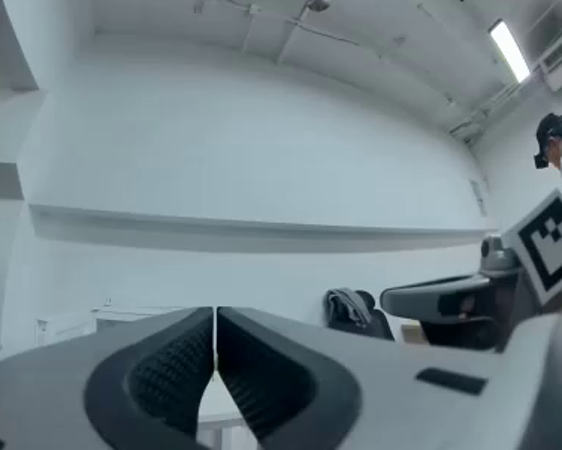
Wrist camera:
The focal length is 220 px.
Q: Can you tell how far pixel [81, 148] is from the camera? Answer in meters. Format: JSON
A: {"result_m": 0.853}
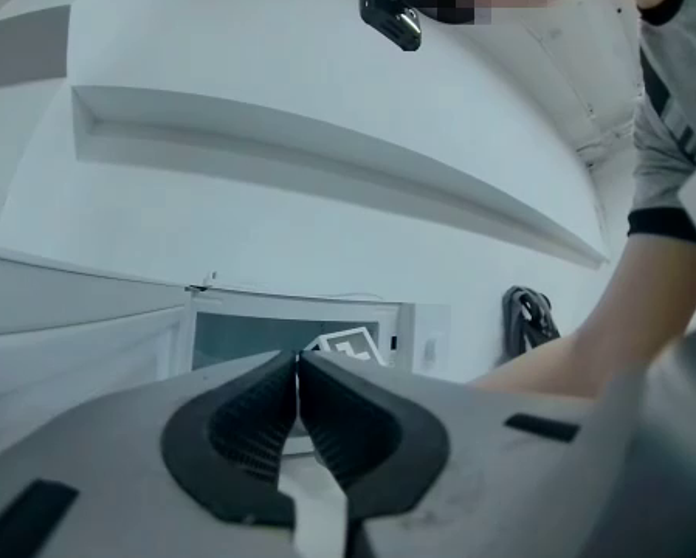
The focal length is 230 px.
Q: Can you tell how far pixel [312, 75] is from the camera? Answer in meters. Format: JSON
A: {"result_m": 0.527}
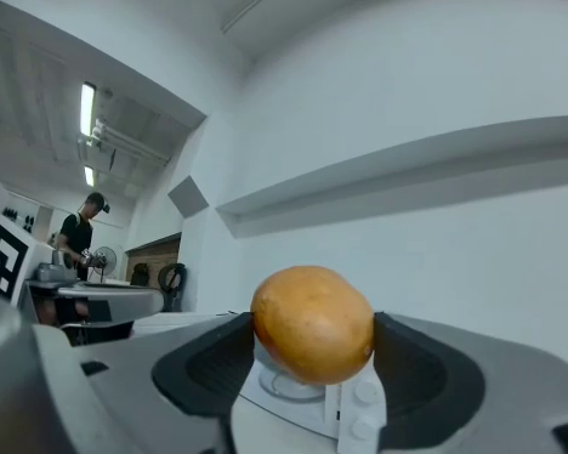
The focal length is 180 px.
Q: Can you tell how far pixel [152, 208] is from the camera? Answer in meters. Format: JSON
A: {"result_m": 2.657}
